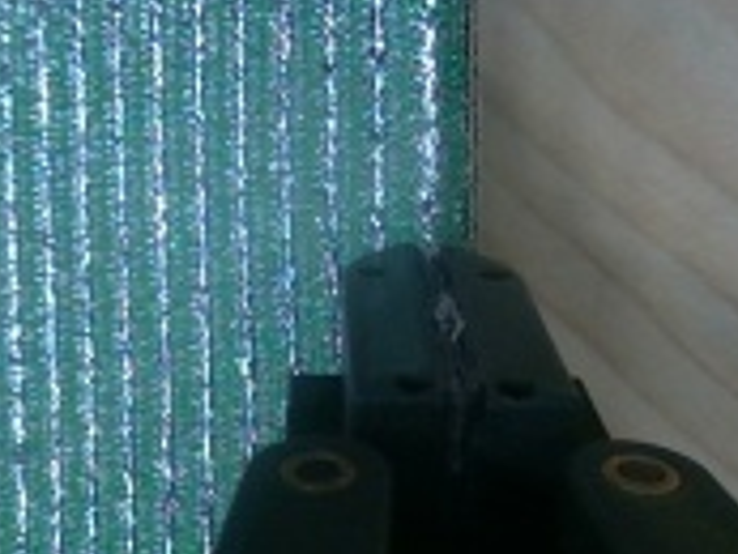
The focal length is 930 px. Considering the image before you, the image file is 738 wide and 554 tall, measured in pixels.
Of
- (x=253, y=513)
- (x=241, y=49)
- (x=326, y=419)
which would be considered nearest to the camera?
(x=253, y=513)

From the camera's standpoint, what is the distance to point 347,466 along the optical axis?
0.07 m

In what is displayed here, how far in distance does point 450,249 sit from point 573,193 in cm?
3.5

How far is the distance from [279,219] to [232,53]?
24mm

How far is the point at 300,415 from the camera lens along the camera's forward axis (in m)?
0.09

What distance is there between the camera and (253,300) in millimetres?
129

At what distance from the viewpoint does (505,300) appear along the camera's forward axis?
0.10 metres

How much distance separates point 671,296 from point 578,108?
0.103 ft

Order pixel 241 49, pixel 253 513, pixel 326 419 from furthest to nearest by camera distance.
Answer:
pixel 241 49
pixel 326 419
pixel 253 513

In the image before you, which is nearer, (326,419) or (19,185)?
(326,419)

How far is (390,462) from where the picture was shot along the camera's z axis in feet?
0.26

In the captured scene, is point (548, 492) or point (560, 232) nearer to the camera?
point (548, 492)

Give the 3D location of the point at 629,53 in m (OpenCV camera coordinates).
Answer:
(0.039, -0.033, 0.140)

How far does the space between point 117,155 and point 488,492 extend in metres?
0.08

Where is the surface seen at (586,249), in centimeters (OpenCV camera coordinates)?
(3.3, -0.4, 14.2)

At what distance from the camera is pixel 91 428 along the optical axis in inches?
5.27

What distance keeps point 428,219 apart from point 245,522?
0.06m

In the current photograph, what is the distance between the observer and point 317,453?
7.6 cm

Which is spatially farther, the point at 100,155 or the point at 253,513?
the point at 100,155

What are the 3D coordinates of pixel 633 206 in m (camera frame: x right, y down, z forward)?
(0.040, -0.011, 0.141)

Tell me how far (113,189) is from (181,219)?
11 millimetres

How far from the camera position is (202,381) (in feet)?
0.43

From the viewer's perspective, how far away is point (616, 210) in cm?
14.1
